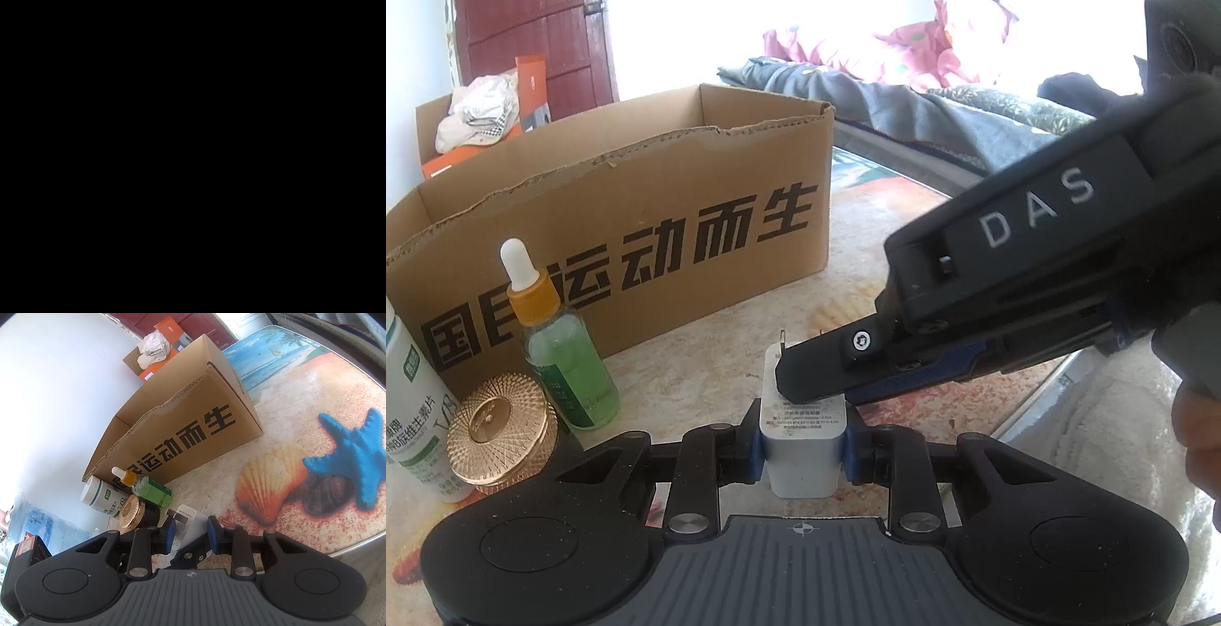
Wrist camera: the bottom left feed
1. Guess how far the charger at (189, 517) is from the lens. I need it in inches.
5.5 inches.
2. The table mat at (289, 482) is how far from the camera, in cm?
15.6 centimetres.
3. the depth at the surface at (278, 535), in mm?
80 millimetres.
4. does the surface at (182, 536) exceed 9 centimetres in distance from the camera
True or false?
True.
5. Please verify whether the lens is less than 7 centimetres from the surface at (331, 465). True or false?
False.
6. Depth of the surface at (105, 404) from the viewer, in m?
1.080 metres.
